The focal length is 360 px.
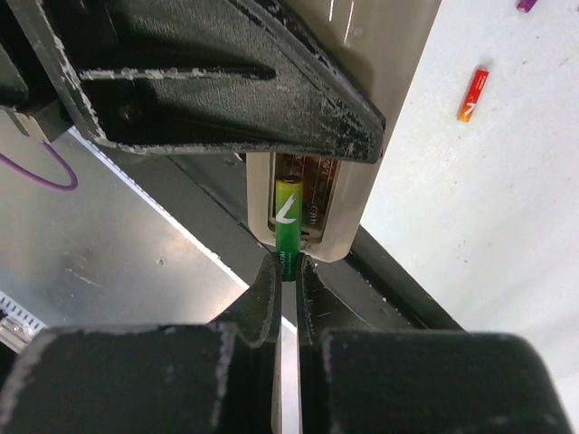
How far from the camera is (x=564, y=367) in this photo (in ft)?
1.336

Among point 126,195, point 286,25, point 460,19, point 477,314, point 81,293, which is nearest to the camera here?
point 286,25

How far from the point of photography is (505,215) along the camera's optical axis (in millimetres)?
346

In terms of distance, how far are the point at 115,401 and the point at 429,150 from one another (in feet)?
1.138

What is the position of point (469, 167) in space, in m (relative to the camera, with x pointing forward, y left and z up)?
(0.334, -0.167, 0.049)

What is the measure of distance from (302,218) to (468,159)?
0.251 m

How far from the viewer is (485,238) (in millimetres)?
360

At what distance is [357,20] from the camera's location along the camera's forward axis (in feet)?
0.281

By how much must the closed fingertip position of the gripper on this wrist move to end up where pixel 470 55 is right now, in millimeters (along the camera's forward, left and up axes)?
(144, -150, 154)

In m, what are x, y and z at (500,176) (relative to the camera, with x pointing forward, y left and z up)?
(0.331, -0.196, 0.040)

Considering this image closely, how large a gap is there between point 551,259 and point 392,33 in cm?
36.9

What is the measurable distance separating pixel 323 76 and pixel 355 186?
5.0cm

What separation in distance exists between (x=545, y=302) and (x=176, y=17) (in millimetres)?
441

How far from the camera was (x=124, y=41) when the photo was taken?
0.310 ft

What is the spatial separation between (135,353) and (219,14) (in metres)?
0.078

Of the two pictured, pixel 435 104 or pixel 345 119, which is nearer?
pixel 345 119

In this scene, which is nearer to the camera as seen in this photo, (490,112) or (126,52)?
(126,52)

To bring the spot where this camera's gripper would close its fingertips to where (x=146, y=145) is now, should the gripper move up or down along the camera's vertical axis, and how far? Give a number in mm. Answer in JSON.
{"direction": "up", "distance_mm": 39}

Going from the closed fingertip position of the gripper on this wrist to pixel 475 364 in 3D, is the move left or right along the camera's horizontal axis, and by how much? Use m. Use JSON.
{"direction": "right", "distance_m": 0.018}

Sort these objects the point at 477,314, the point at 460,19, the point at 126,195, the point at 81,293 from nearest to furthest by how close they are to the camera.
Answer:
1. the point at 460,19
2. the point at 477,314
3. the point at 126,195
4. the point at 81,293

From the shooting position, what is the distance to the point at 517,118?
1.007 ft

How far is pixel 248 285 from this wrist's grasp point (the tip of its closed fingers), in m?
0.315

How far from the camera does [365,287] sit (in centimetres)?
41.6

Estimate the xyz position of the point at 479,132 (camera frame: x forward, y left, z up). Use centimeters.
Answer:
(31.8, -16.9, 7.9)

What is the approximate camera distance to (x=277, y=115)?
96mm

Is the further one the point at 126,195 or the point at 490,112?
the point at 126,195

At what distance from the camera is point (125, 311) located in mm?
525
